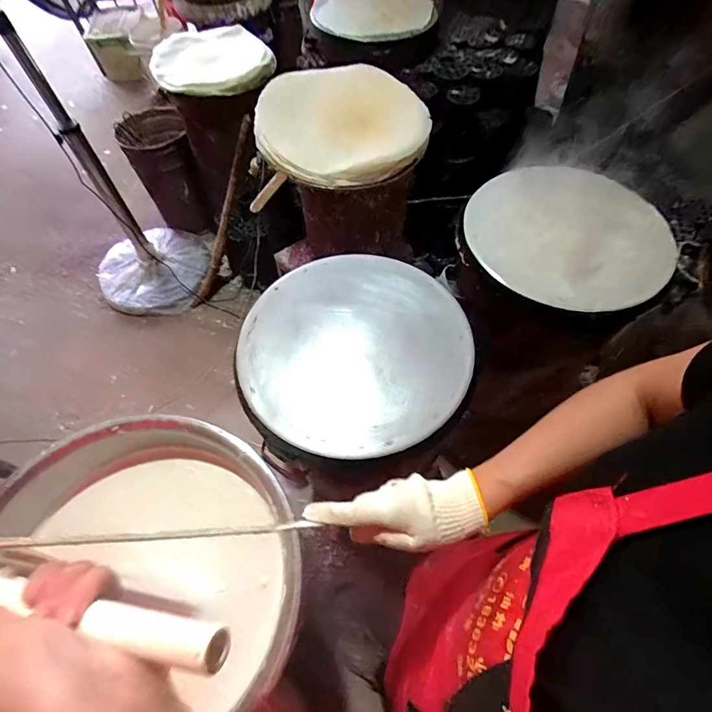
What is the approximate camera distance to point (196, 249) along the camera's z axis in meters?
1.841

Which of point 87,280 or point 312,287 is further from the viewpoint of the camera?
point 87,280

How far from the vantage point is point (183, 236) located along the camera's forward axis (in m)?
1.886

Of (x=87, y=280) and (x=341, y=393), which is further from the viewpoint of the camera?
(x=87, y=280)

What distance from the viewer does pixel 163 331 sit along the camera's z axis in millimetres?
1658

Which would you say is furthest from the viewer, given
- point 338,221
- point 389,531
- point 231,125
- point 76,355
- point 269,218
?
point 76,355

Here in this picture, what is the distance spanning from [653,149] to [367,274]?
643 millimetres

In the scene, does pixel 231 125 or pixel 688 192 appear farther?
pixel 231 125

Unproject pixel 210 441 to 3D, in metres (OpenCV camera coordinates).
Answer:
(-0.256, 0.151, 0.730)

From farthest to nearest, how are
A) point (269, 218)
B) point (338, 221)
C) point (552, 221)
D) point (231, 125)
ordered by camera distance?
1. point (231, 125)
2. point (269, 218)
3. point (338, 221)
4. point (552, 221)

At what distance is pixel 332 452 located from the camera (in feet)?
1.902

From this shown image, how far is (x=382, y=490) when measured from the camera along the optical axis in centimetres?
43.1

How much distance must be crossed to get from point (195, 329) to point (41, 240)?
3.063 feet

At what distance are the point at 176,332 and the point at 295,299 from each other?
1107 millimetres

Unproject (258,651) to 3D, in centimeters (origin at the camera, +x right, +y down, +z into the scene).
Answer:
(-15.1, 45.7, 64.2)

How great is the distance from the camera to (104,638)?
213 millimetres

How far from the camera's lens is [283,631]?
60.1cm

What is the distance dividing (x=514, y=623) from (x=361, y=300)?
480 mm

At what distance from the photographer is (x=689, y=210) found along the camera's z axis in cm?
117.8

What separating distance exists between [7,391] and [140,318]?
1.753 ft

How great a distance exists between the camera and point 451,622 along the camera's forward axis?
493 millimetres

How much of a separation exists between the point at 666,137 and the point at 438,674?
100.8 cm

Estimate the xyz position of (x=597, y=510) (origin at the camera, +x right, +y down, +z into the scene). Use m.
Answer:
(0.154, 0.098, 0.265)
